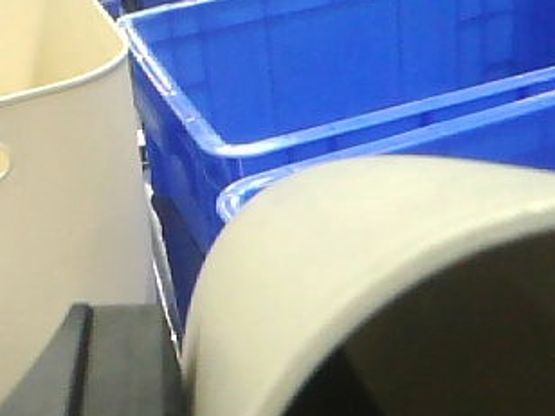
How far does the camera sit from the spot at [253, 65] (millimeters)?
833 mm.

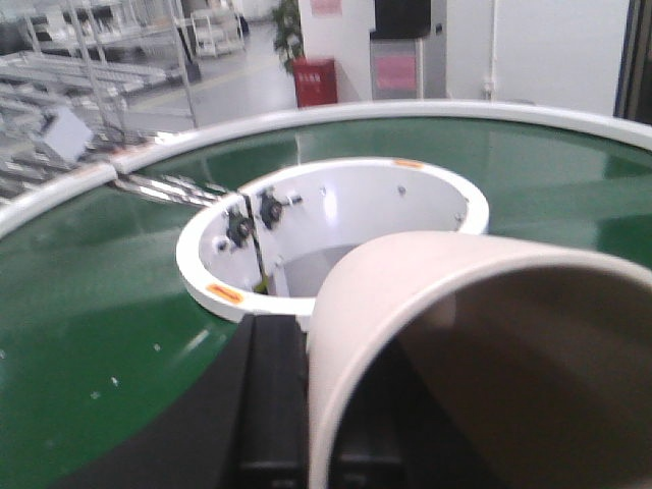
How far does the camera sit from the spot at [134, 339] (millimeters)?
795 mm.

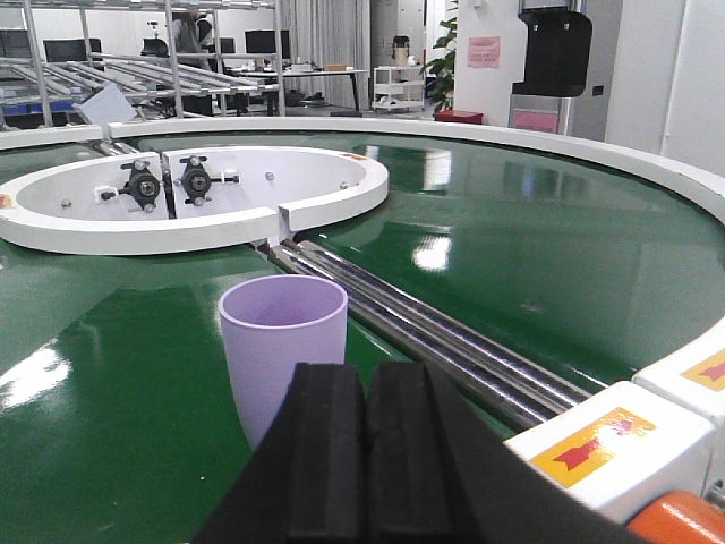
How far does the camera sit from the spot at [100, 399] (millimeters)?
406 mm.

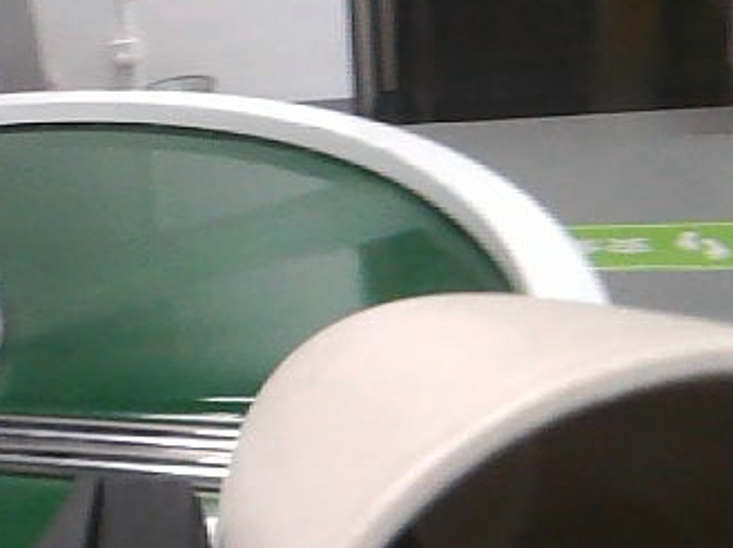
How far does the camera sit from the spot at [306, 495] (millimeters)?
99 mm.

